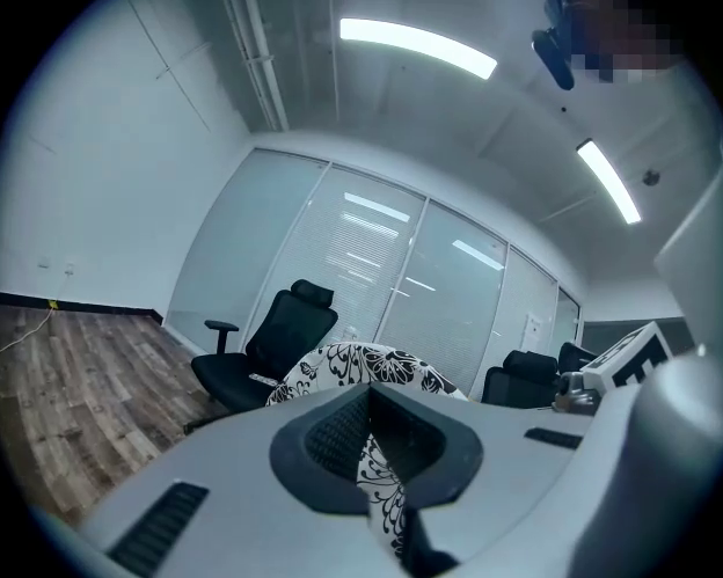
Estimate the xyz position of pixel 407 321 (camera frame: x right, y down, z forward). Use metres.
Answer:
(0.375, 0.266, 1.383)

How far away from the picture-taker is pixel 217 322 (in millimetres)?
803

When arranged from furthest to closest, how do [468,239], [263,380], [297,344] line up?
[468,239]
[297,344]
[263,380]

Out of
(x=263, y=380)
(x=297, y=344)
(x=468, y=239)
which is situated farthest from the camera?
(x=468, y=239)

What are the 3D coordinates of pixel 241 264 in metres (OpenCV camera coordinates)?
(-1.085, -0.224, 1.396)

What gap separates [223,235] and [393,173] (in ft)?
5.983

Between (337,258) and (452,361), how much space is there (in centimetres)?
133.5

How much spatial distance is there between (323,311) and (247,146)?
2239 mm

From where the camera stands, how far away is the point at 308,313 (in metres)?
1.209

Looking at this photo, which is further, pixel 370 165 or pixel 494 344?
pixel 370 165

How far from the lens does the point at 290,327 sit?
114.4 centimetres

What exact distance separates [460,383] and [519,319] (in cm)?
95.4

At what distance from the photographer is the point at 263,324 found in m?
1.128

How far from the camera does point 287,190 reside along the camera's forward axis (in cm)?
151.7

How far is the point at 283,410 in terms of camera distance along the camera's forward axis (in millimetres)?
68

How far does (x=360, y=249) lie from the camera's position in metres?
1.459

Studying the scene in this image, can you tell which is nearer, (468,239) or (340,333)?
(340,333)

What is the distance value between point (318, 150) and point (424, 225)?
4.666 ft

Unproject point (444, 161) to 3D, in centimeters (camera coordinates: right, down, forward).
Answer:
(95.2, -148.5, 164.4)

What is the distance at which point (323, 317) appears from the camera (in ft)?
3.938

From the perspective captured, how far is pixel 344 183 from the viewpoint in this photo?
154.9 cm

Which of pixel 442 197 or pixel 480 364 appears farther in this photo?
pixel 442 197

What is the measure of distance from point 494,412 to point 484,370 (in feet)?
5.986
